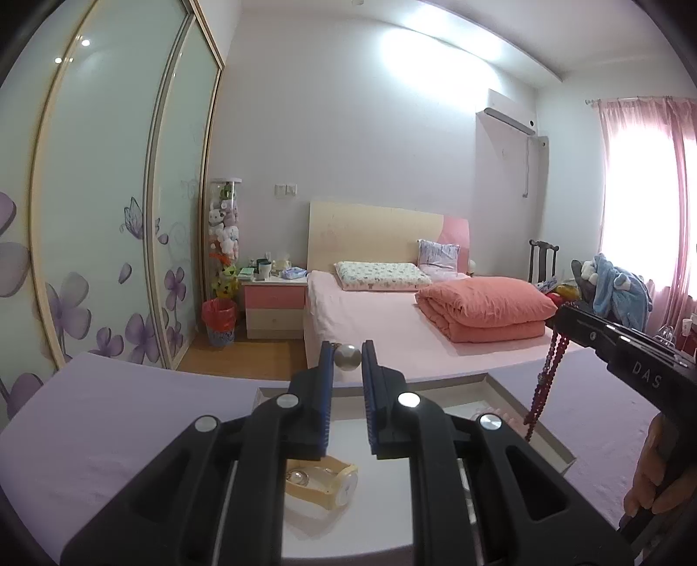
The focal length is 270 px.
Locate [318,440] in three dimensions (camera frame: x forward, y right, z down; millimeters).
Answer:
(65, -8, 43)

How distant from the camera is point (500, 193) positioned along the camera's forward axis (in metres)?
2.364

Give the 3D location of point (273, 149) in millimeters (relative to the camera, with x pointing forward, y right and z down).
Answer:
(1875, -585, -1070)

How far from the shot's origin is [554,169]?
2.167m

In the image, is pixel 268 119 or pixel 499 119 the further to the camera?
pixel 499 119

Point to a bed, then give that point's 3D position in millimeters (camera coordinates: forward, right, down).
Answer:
(370, 318), at (1391, 122, 177)

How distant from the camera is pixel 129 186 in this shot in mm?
851

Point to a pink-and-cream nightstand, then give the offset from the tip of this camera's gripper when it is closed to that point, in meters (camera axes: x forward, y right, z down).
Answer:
(275, 311), offset (1.719, -0.514, 0.159)

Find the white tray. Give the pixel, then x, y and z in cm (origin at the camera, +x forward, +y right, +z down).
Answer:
(550,443), at (20.3, 23.8, 18.7)

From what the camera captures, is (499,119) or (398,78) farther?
(499,119)

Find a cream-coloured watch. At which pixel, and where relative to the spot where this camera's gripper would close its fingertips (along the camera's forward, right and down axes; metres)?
(325, 481), offset (0.055, -0.019, 0.137)

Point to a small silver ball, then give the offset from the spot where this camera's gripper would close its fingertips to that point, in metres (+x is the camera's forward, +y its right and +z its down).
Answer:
(347, 357), offset (-0.004, 0.000, 0.001)

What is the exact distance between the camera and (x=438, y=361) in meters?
1.016

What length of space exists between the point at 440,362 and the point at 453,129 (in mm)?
2187

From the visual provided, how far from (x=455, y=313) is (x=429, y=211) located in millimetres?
1353

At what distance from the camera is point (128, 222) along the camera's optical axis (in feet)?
2.931

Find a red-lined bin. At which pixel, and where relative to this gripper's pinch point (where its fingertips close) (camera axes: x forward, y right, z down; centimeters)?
(219,320), offset (153.6, -87.3, 21.0)

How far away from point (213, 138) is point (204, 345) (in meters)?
1.623

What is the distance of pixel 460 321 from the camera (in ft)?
3.763

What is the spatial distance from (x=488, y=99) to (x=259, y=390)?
116.97 inches

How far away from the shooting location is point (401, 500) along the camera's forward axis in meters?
0.184

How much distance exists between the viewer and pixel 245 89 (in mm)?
1671

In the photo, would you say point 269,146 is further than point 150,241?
Yes
